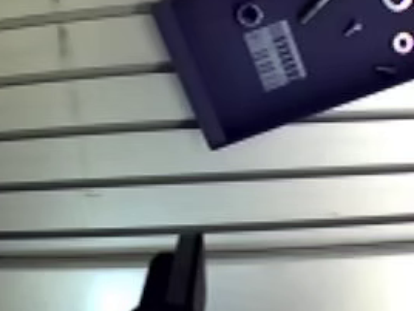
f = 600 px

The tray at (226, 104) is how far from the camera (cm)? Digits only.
48.7
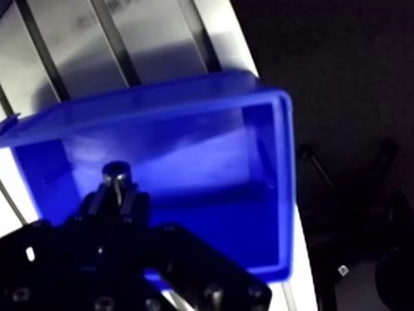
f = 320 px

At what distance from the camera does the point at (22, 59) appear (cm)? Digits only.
18.6
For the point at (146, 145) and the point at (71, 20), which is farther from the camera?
point at (146, 145)
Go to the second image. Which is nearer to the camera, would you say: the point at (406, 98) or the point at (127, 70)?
point at (127, 70)
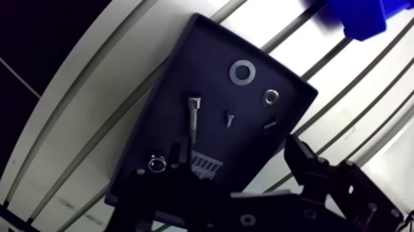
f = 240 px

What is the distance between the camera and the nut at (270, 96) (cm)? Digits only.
21.6
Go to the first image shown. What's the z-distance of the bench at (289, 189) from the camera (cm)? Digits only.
51.8
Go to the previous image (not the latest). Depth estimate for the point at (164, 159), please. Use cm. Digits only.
21.5
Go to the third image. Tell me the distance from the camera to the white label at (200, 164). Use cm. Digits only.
24.5
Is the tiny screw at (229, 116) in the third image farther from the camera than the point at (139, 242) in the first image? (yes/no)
No
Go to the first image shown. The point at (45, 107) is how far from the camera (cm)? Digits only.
50.5
